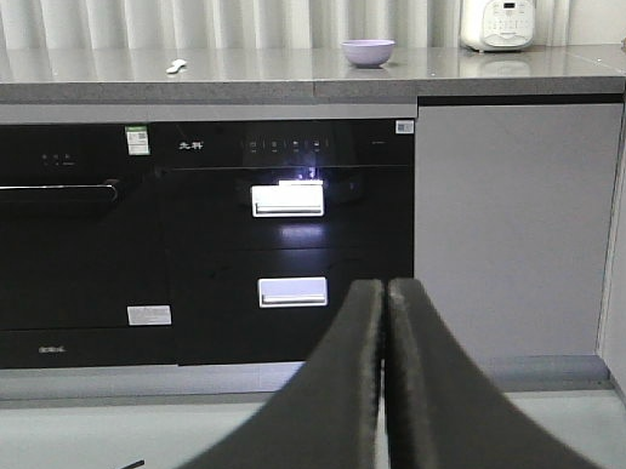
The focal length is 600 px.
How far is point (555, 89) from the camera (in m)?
1.300
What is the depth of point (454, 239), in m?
1.420
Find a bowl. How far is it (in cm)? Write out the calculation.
Location: (362, 52)
Edge pixels: (343, 53), (391, 53)
Apparent size = 391 − 343 = 48 px
Actual size ≈ 11.2 cm
Depth = focal length × actual size / apparent size = 600 × 11.2 / 48 = 140.0 cm
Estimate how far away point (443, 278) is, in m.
1.452
